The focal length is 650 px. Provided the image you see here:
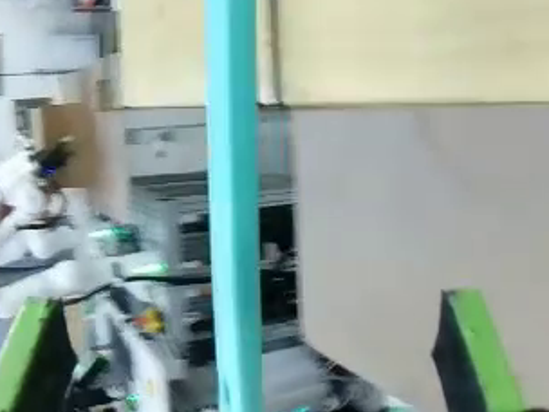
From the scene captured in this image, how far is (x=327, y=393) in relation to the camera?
2.76 metres

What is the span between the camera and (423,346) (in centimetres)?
86.0

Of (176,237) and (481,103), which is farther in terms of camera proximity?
(176,237)

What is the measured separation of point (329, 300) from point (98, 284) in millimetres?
1504

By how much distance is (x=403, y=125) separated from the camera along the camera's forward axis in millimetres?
837

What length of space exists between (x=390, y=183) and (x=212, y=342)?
1.87 metres

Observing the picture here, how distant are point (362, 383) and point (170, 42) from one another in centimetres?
229.2

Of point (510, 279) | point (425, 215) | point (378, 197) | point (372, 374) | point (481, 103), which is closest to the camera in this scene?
point (481, 103)

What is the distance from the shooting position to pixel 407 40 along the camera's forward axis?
0.955 feet

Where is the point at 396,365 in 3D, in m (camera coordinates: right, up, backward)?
(0.176, -0.233, -0.920)

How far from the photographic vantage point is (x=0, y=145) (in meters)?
6.00

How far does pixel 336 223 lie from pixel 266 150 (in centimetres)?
211.5

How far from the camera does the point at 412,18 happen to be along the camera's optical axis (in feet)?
0.94

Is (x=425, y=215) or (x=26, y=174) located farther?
(x=26, y=174)

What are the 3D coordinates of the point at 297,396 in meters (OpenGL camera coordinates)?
(0.102, -0.823, -2.744)

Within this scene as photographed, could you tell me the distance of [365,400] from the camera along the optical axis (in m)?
2.64

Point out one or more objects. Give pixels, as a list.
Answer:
- duster [232, 46]

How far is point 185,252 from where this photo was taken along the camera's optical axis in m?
2.71
